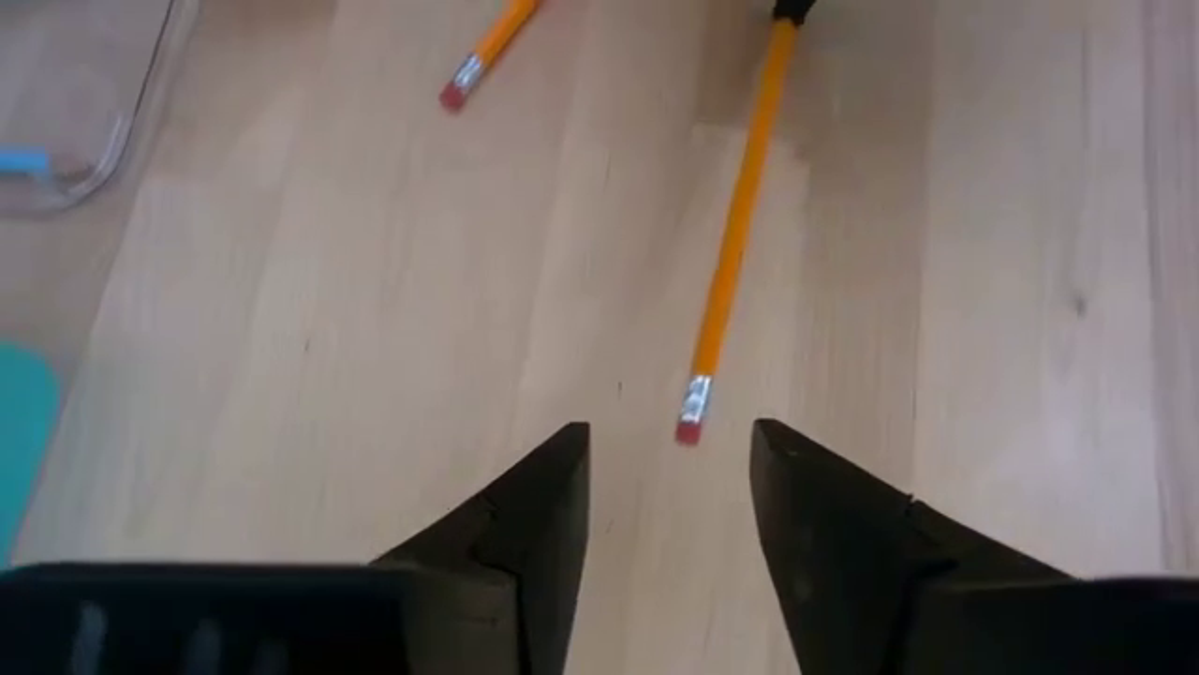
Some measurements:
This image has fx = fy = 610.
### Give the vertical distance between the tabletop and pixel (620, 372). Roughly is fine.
0 inches

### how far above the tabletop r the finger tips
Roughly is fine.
4 inches

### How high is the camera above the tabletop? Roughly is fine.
8 inches

